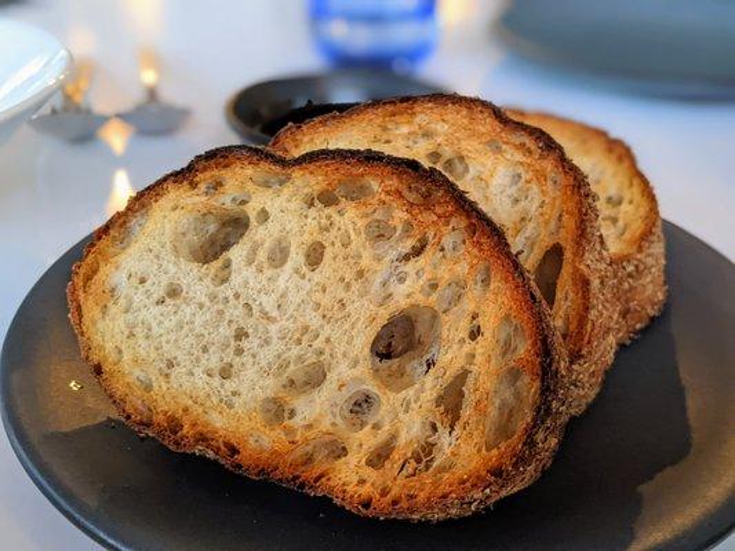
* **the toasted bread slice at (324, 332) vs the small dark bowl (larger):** The toasted bread slice.
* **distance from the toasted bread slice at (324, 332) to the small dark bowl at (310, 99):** 215 mm.
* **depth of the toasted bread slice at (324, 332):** 346 mm.
